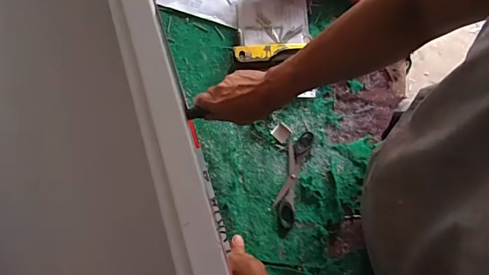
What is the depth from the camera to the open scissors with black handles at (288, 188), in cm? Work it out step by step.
Edges: (307, 131), (284, 229)
Actual size across the view: about 17.5 cm
Size in pixels = sqrt((307 - 284)^2 + (229 - 131)^2) = 101 px
Focal length: about 400 px
Depth = focal length * actual size / size in pixels = 400 * 17.5 / 101 = 69.3 cm
